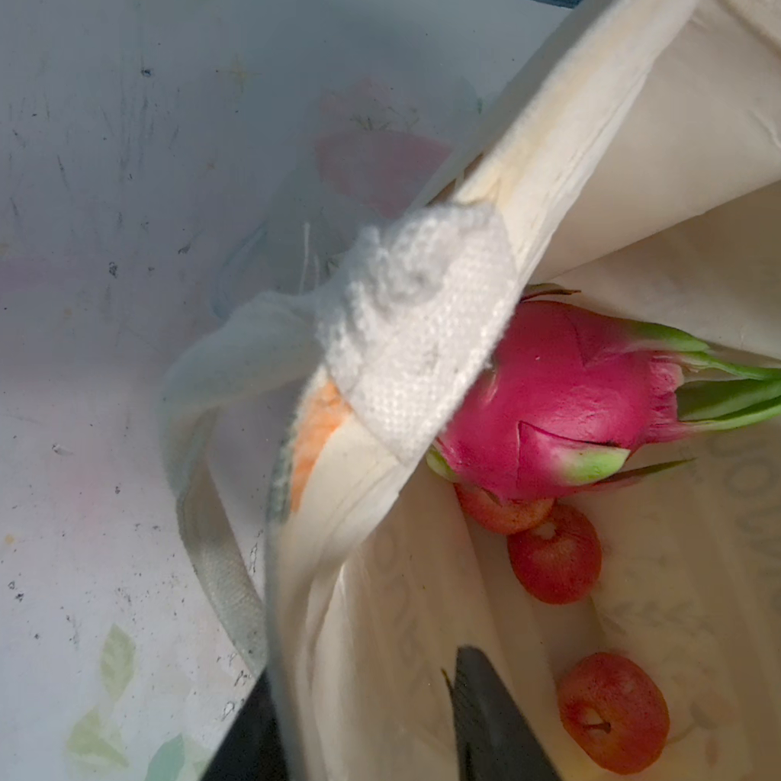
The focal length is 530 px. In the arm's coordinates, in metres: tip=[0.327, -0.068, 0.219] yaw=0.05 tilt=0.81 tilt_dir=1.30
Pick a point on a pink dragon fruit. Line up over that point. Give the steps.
Pink dragon fruit: at (556, 400)
Where the gripper would land: (254, 579)
Offset right in the image ≈ 0.085 m
Offset up in the image ≈ 0.063 m
Image right, in the arm's axes = (cos(yaw), sin(yaw)) = (cos(0.05), sin(0.05)) = (0.999, 0.050)
Image up, in the arm's axes = (-sin(yaw), cos(yaw)) = (-0.050, 0.999)
Move = offset right × image right + offset up × image up = 0.085 × (0.999, 0.050) + 0.063 × (-0.050, 0.999) = (0.082, 0.067) m
New position = tip + move = (0.327, -0.068) + (0.082, 0.067) = (0.409, -0.001) m
Length of the move = √(0.082² + 0.067²) = 0.106 m
Already lined up (within 0.02 m)? 0.106 ≥ 0.02, so no
